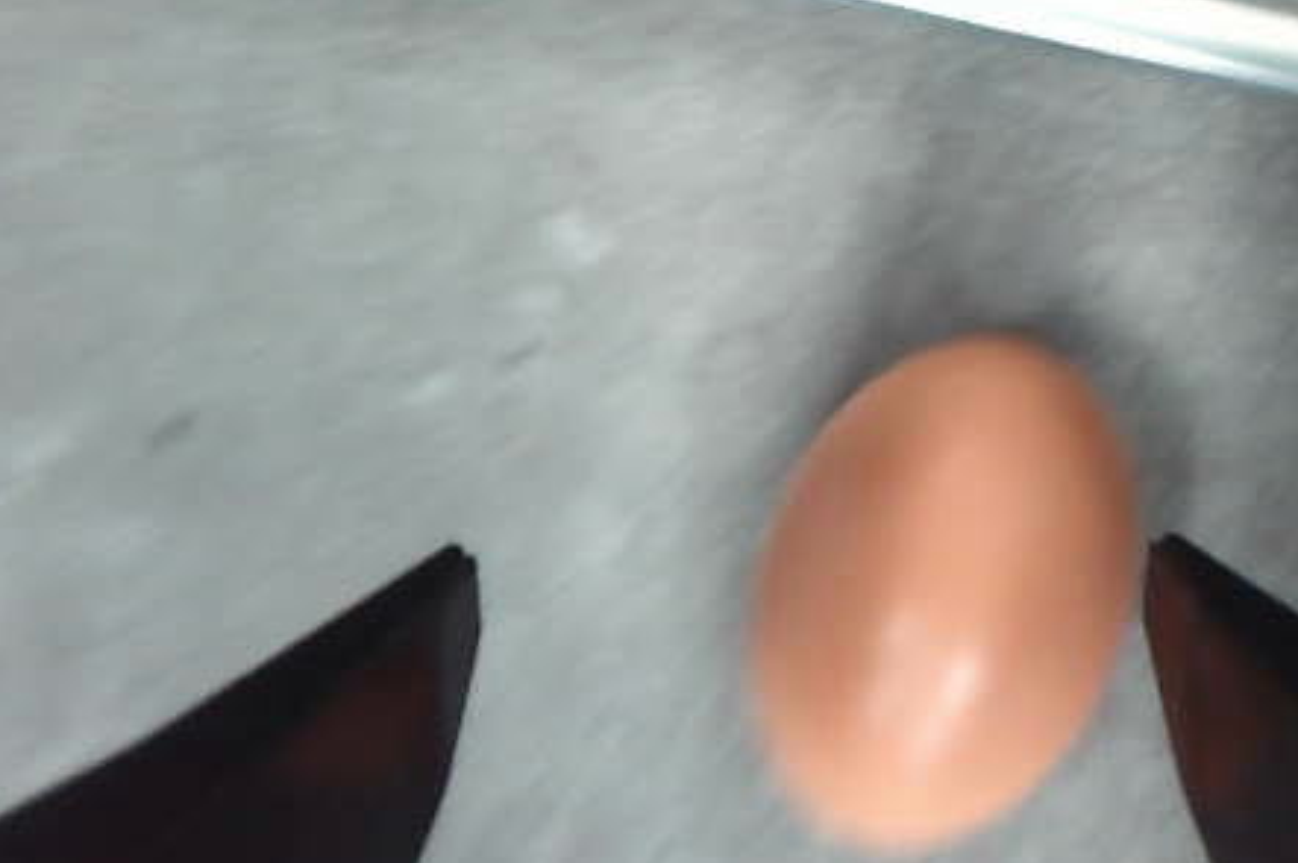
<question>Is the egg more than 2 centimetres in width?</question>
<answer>yep</answer>
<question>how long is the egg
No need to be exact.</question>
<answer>around 6 centimetres</answer>
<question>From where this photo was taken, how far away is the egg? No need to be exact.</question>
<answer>around 15 centimetres</answer>
